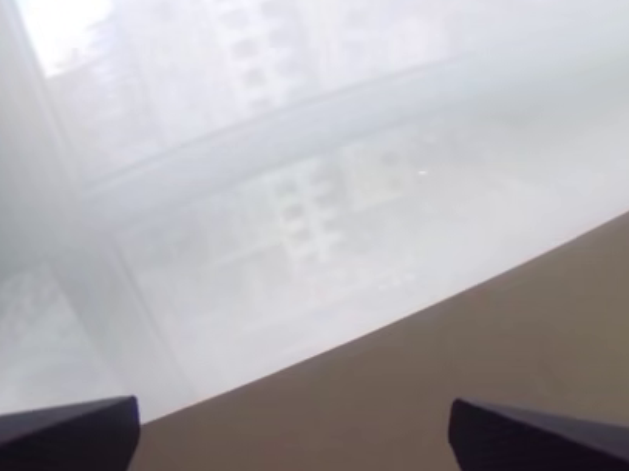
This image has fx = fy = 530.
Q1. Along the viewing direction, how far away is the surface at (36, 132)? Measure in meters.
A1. The surface at (36, 132) lies at roughly 0.503 metres from the camera.

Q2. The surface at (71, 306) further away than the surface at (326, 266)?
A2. nope

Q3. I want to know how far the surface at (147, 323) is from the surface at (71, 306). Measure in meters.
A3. The 3D distance between the surface at (147, 323) and the surface at (71, 306) comes to 0.097 metres.

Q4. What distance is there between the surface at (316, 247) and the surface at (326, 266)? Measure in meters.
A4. The estimated distance from the surface at (326, 266) to the surface at (316, 247) is 0.033 metres.

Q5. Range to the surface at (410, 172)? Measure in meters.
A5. The distance between the lens and the surface at (410, 172) is 0.665 metres.

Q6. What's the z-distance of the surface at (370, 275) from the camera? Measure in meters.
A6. From where the picture was taken, the surface at (370, 275) is about 0.700 metres away.

